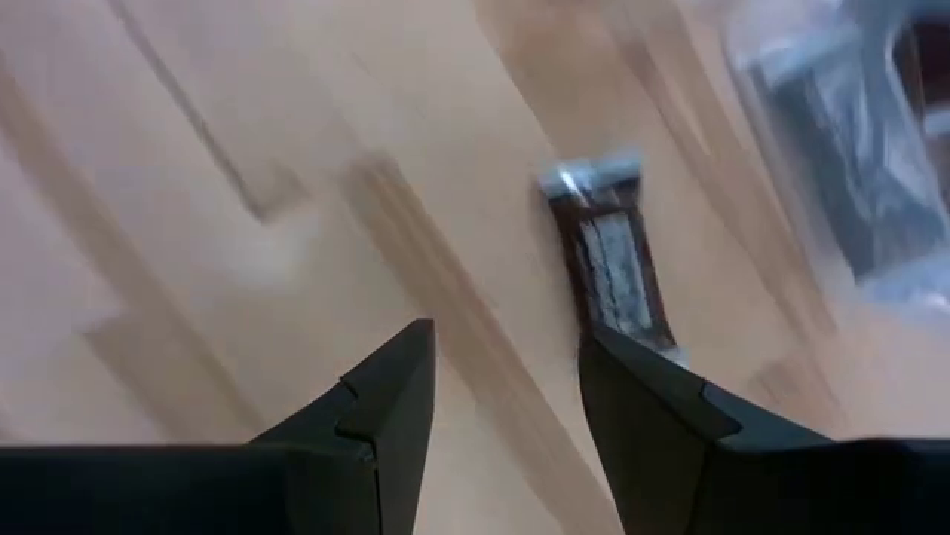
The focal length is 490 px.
**The dark mini bar near (x=612, y=268), left or right of the fingertips, and how much? Tell me briefly.**
Approximately 1.3 inches right.

